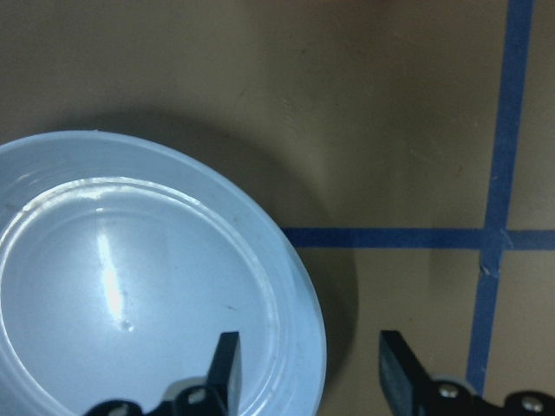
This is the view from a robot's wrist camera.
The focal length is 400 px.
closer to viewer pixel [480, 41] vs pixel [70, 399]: Pixel [480, 41]
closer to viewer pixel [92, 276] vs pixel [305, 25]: Pixel [305, 25]
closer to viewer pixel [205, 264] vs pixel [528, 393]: Pixel [528, 393]
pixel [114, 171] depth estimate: 6.9 in
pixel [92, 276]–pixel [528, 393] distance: 7.3 in
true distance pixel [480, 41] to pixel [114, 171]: 6.4 in
